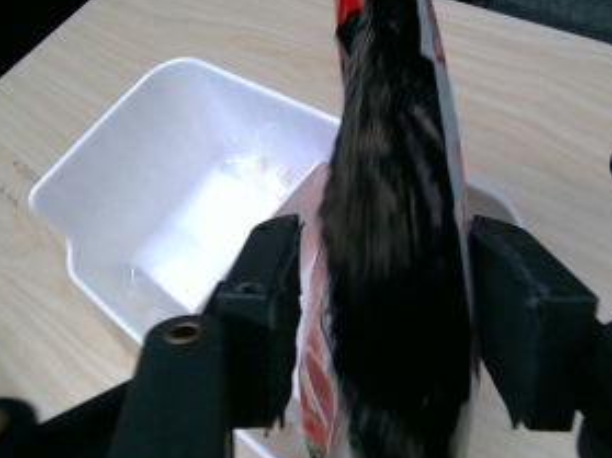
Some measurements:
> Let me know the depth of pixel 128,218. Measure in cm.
31.9 cm or so.
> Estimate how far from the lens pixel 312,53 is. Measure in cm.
Around 39.0 cm.
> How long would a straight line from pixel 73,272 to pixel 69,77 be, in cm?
Close to 26.3 cm.
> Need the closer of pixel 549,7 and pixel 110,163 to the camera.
It's pixel 110,163.
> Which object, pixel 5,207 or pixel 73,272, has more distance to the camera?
That would be pixel 5,207.
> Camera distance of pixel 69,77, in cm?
Depth: 46.5 cm.
